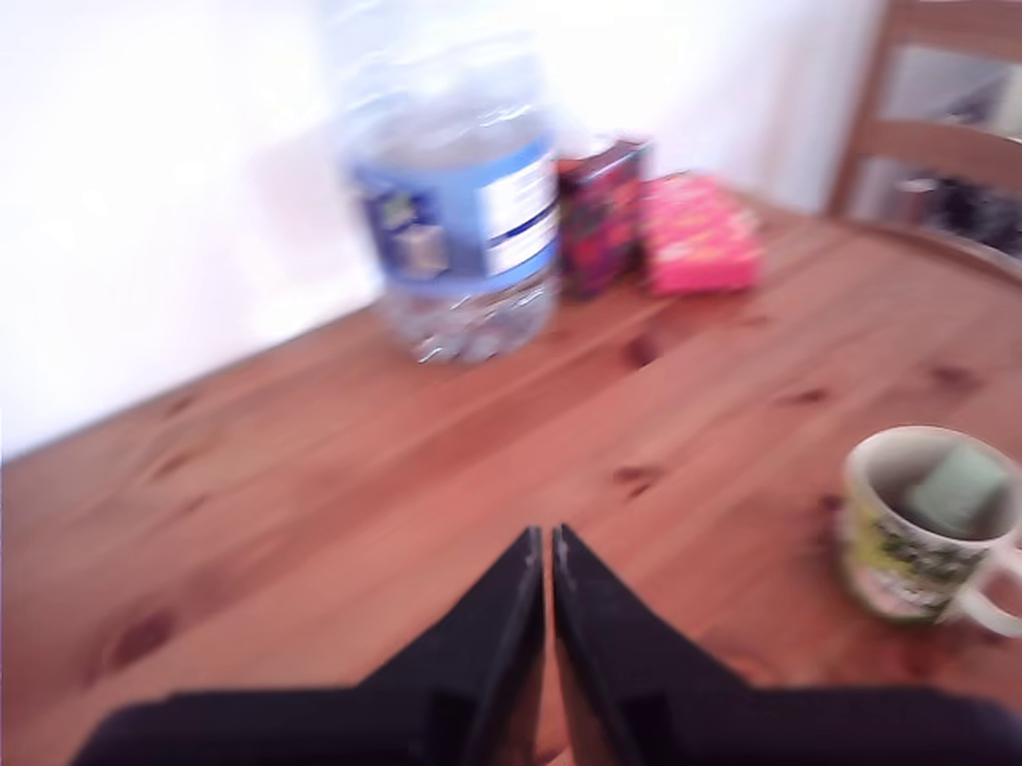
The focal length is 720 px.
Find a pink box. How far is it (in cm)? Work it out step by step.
Location: (705, 248)
Edges: (643, 236), (752, 229)
Size in pixels = √((752 − 643)² + (236 − 229)²) = 109 px
True size ≈ 9.9 cm
Distance = focal length × true size ÷ size in pixels = 720 × 9.9 ÷ 109 = 65.4 cm
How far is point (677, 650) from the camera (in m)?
0.084
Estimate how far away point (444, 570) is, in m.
0.441
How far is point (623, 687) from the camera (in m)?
0.075
